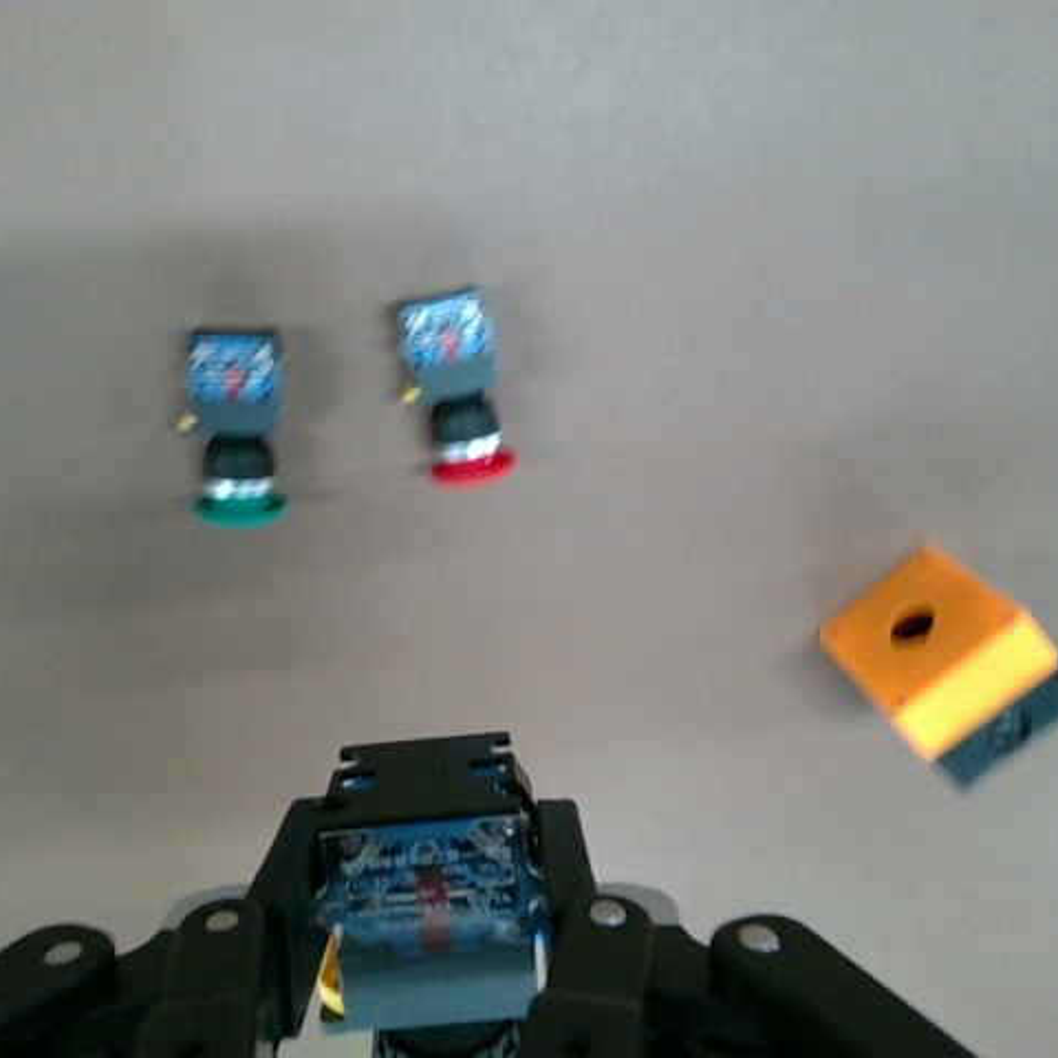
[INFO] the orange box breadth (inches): 2.9
